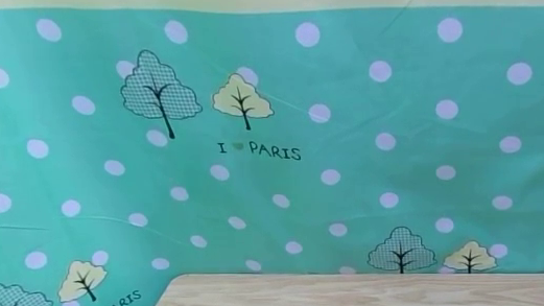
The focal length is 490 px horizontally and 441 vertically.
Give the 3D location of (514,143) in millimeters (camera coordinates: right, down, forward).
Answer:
(304, -16, 582)

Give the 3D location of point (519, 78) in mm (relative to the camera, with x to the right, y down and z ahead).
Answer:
(281, -95, 537)

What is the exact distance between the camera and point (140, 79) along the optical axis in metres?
0.658

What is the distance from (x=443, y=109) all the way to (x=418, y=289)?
0.305 m

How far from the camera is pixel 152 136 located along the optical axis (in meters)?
0.697

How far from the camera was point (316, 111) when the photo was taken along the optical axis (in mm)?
609

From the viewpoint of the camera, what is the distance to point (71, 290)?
0.735 metres

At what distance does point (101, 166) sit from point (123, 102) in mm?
116

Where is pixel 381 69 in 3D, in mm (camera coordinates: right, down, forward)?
(129, -108, 579)

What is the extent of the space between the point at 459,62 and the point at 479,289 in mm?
368

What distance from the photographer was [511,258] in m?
0.681

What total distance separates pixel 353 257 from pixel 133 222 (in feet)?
1.138

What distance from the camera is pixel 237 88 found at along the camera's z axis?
2.017 feet

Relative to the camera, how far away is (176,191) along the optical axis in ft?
2.448

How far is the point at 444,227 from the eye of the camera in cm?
67.9

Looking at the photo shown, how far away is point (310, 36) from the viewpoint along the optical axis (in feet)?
1.857

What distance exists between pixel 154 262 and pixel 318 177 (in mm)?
344
